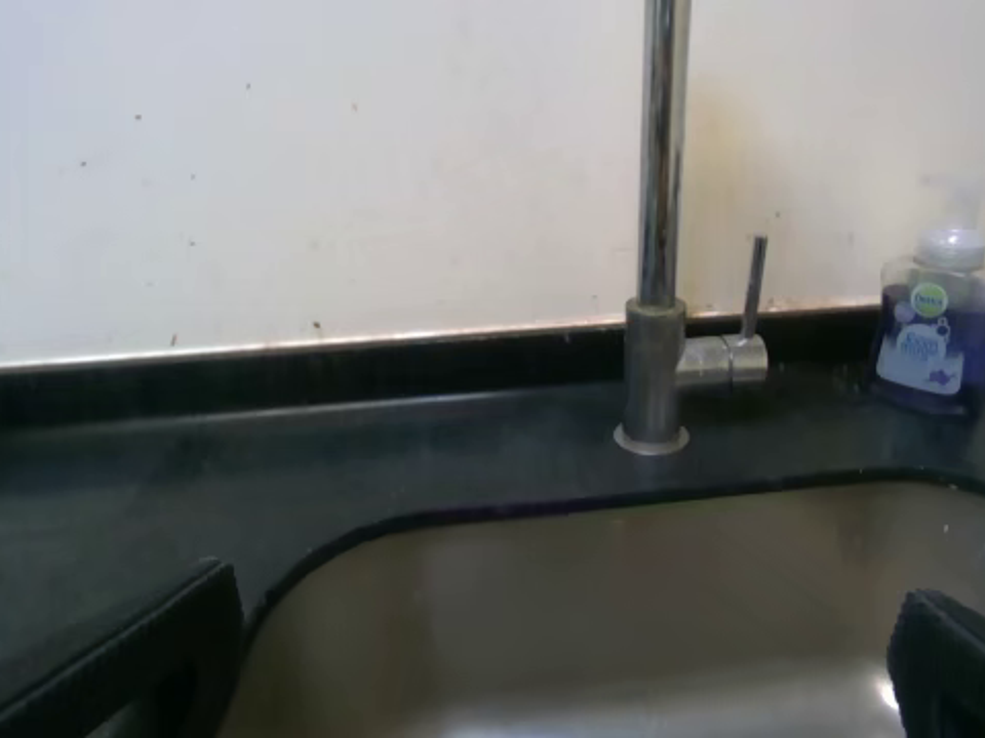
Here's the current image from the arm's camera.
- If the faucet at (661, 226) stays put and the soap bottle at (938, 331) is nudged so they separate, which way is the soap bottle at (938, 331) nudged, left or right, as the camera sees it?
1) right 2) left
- 1) right
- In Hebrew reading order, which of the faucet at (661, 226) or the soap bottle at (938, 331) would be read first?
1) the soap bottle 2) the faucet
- 1) the soap bottle
